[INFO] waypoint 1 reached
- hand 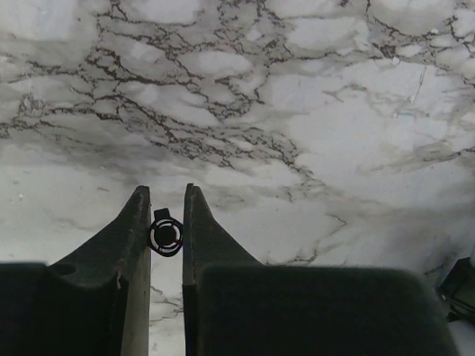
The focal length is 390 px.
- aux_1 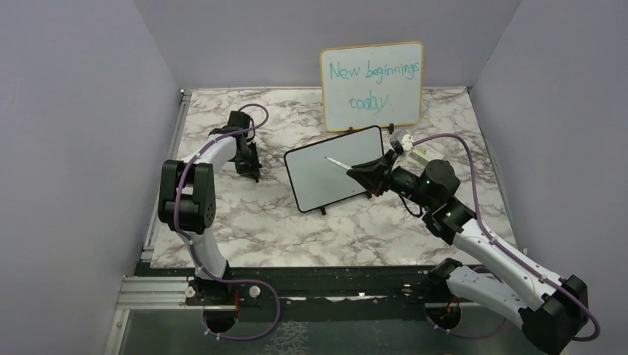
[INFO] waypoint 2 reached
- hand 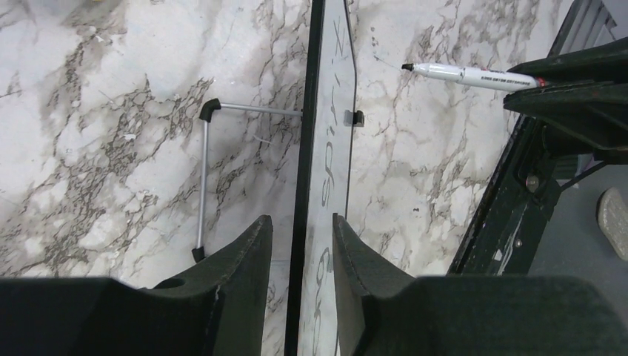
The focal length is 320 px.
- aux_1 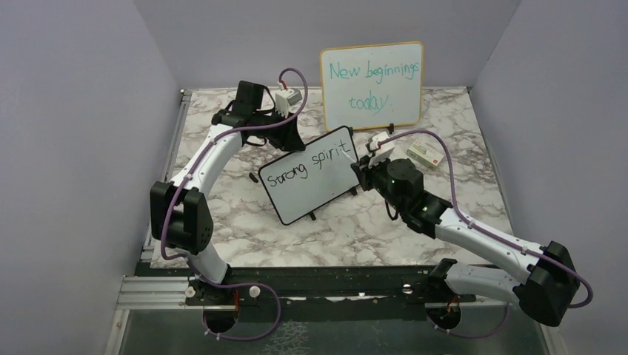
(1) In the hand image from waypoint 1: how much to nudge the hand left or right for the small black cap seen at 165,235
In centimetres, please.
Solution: left by 0.1
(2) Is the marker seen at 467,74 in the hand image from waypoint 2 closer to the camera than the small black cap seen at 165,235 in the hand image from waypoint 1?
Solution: no
